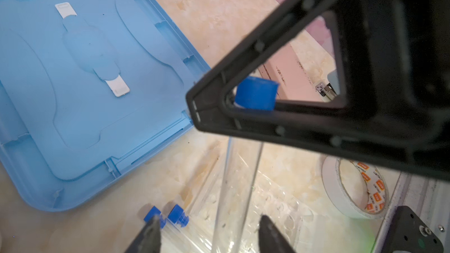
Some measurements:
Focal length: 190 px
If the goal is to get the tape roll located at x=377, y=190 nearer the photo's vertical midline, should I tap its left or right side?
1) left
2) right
2
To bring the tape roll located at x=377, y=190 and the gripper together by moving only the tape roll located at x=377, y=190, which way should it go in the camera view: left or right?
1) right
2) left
2
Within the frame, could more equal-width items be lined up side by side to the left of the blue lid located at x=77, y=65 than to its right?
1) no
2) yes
1
